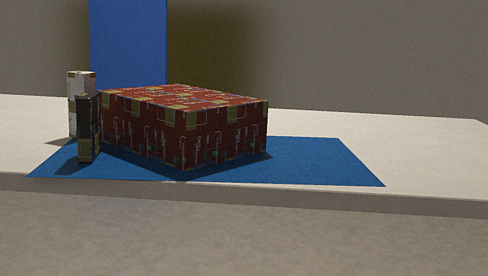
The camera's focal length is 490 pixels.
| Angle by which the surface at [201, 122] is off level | 90° |
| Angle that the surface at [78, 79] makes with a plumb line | 0° |
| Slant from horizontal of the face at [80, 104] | 90° |
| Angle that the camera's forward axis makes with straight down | 76° |
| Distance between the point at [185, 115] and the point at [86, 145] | 164 mm |
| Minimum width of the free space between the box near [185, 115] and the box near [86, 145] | 37 mm |
